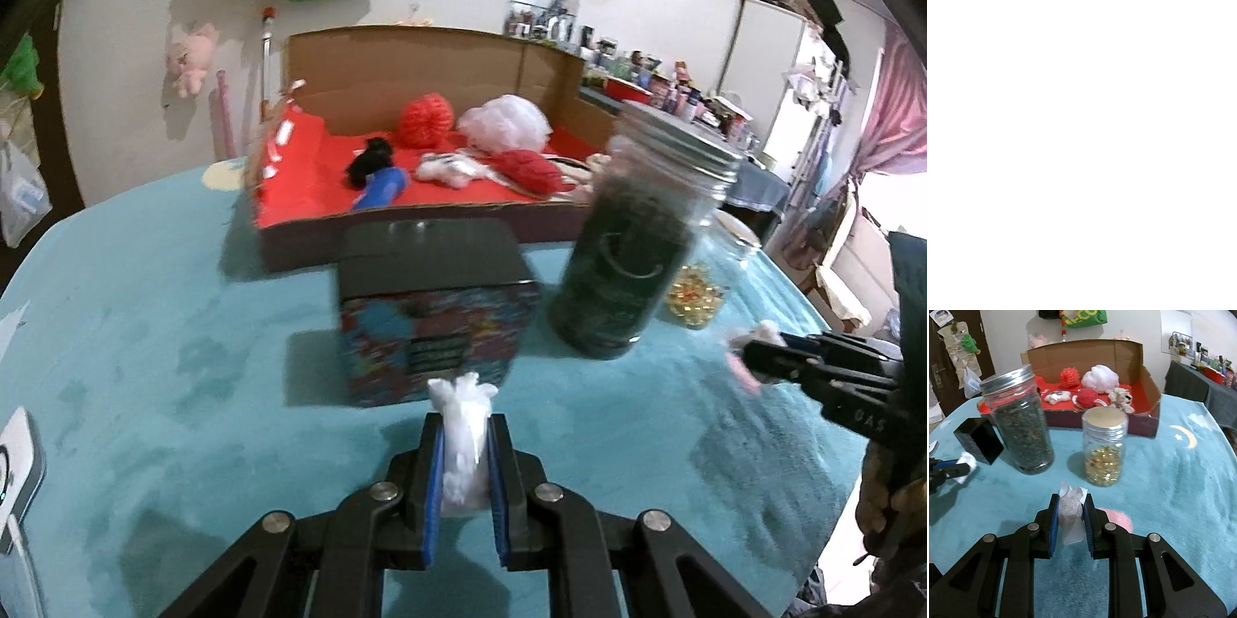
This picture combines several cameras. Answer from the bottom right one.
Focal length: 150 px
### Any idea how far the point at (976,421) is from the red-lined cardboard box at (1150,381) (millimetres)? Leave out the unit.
304

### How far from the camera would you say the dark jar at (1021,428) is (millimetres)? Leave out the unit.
133

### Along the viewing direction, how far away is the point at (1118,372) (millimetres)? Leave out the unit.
354

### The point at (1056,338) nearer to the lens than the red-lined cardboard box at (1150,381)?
no

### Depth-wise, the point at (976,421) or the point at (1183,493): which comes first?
point at (1183,493)

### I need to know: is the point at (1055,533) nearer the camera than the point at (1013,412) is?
yes

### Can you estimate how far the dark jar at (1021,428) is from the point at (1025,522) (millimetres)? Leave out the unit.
98

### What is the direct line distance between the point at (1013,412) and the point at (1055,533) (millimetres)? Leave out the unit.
108

